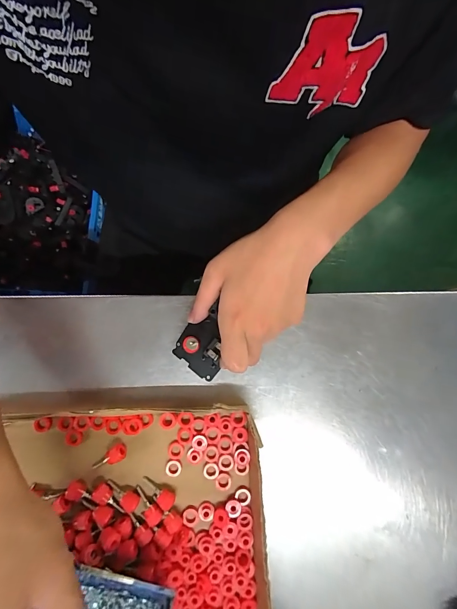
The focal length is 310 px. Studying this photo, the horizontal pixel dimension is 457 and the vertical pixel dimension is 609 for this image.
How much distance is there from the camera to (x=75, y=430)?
0.986 ft

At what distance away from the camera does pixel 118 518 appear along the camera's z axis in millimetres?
288

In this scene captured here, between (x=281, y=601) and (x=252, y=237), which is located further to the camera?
(x=281, y=601)

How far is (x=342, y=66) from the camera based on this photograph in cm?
23.5

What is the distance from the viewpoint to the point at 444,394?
12.49 inches

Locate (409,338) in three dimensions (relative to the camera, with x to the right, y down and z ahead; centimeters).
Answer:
(19.1, 3.6, 32.3)

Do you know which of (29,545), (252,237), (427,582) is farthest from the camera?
(427,582)

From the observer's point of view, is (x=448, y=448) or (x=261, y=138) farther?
(x=261, y=138)

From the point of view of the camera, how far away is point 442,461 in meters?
0.306

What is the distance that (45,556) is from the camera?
0.184m

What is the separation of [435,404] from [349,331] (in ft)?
0.368

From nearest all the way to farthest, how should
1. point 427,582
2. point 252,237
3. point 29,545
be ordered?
point 29,545 < point 252,237 < point 427,582

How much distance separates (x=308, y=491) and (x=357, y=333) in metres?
0.169

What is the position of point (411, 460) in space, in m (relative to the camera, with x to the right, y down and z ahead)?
(0.184, 0.156, 0.307)

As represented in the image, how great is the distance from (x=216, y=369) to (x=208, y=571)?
182 millimetres

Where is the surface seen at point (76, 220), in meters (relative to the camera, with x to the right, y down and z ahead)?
(-0.458, -0.253, 0.919)

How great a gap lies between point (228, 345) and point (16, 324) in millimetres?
226

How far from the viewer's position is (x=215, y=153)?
36.6 cm

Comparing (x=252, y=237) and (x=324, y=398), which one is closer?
(x=252, y=237)

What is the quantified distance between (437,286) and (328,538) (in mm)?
1166

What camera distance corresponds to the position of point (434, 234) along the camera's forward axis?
1.246 m

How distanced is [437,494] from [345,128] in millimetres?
380

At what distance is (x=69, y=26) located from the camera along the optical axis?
198 mm
